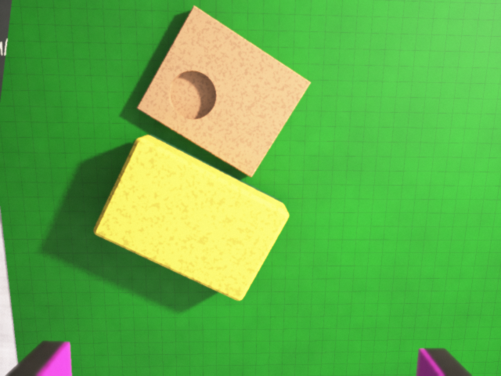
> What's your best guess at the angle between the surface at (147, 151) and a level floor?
around 1 deg
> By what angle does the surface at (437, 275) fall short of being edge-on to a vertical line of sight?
around 90 deg
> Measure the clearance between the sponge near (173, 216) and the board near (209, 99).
around 0.5 cm
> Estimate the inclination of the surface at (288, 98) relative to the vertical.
around 90 deg
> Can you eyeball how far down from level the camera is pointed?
around 78 deg
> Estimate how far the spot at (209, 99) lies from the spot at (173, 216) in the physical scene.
around 6.6 cm
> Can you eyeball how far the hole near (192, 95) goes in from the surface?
around 0.7 cm
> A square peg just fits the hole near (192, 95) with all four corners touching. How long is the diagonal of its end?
around 2.5 cm
